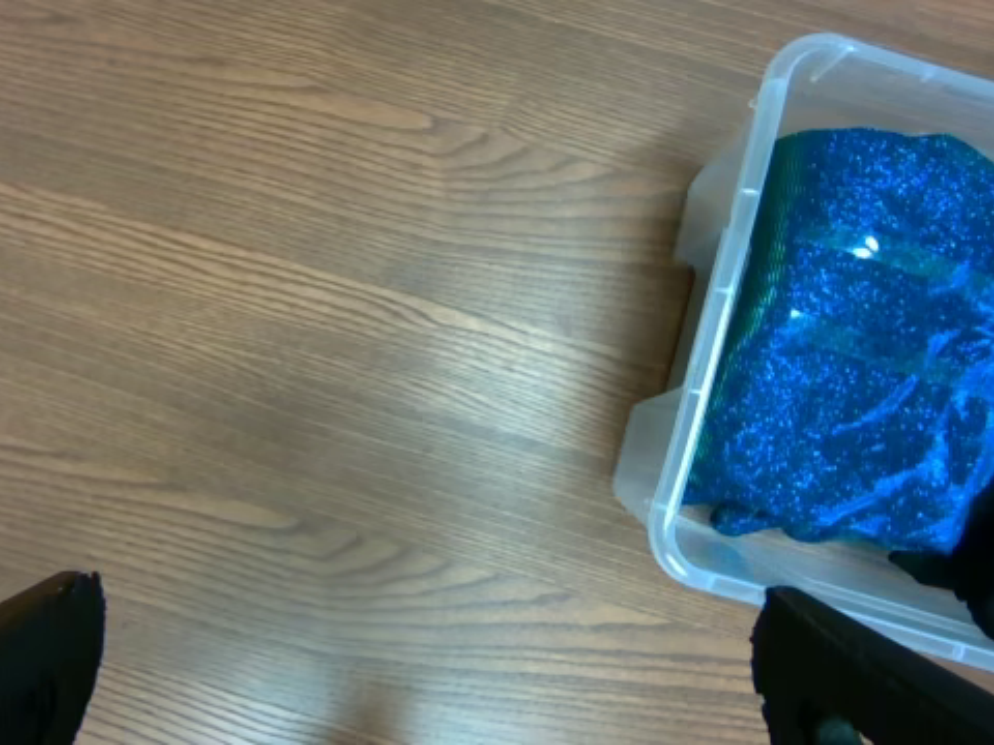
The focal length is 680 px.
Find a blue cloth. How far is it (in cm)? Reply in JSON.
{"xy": [916, 247], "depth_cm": 32.3}
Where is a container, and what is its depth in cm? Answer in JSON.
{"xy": [839, 83], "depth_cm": 33.7}
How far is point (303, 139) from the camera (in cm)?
45.9
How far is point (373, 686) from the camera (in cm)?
44.3
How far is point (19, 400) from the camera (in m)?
0.45
